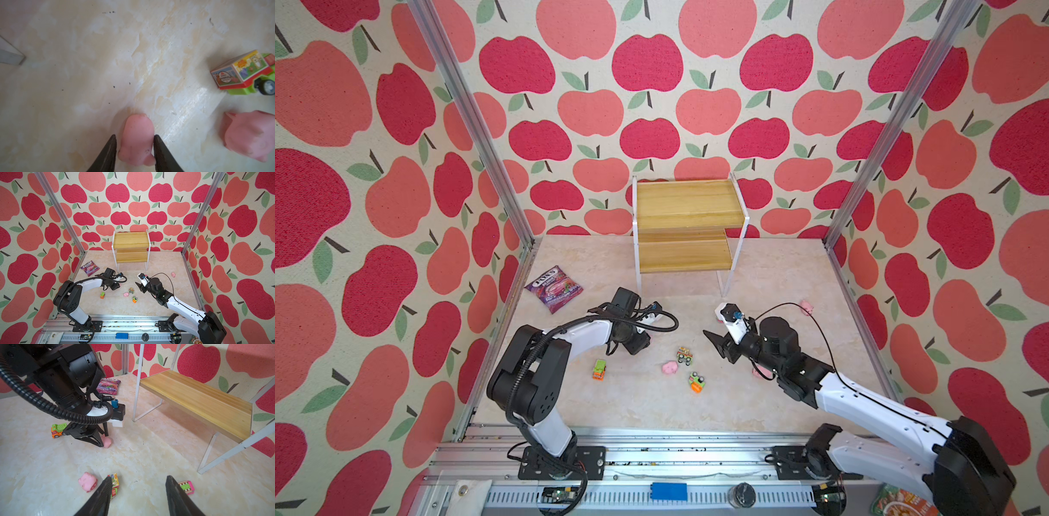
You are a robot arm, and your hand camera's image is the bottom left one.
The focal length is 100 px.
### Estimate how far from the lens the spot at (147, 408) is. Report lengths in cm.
That's 48.2 centimeters.

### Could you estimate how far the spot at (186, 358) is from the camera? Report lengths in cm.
The spot at (186, 358) sits about 46.9 centimeters away.

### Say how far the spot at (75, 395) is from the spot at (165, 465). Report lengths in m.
About 0.298 meters.

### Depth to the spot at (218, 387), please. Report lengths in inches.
Its depth is about 16.7 inches.

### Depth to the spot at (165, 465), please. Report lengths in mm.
Depth: 301 millimeters.

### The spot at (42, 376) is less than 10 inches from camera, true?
Yes

